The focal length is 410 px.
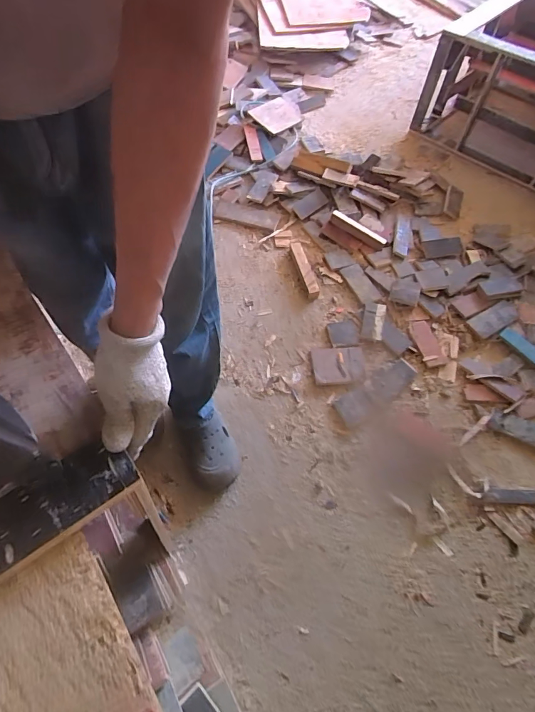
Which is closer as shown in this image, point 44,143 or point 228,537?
point 44,143

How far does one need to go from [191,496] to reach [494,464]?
75.9cm

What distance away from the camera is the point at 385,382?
46.86 inches

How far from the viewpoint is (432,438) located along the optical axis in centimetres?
112.4

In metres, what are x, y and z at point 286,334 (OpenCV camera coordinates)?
(0.058, -0.069, 1.283)

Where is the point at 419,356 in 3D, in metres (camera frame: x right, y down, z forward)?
(0.444, -0.004, 1.238)

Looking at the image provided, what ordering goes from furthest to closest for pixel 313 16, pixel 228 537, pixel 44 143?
pixel 313 16, pixel 228 537, pixel 44 143

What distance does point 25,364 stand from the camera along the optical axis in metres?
0.471

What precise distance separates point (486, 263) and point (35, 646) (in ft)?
4.890

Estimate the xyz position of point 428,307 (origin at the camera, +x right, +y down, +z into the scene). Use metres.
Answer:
(0.508, -0.157, 1.328)

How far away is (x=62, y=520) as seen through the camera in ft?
1.260

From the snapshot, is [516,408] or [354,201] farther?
[354,201]

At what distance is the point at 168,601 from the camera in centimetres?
79.8

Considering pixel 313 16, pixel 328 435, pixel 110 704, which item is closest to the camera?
pixel 110 704

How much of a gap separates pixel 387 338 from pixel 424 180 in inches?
28.34

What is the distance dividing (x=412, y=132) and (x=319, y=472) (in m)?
1.500

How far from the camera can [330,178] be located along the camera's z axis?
156.2cm

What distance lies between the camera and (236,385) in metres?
1.183

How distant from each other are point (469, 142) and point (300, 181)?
792 mm

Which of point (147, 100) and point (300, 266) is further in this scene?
point (300, 266)

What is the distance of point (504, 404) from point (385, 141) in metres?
1.227

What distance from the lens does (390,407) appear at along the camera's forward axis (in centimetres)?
116.5

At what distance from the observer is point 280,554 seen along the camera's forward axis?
98.2 cm
